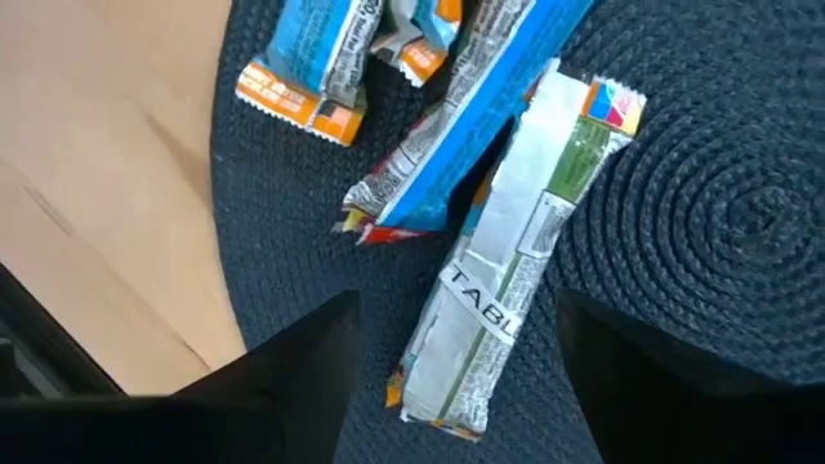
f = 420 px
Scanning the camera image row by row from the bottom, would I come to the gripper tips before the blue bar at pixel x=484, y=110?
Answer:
yes
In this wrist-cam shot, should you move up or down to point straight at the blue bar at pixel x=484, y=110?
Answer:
up
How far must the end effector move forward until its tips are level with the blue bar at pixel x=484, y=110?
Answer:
2.5 centimeters
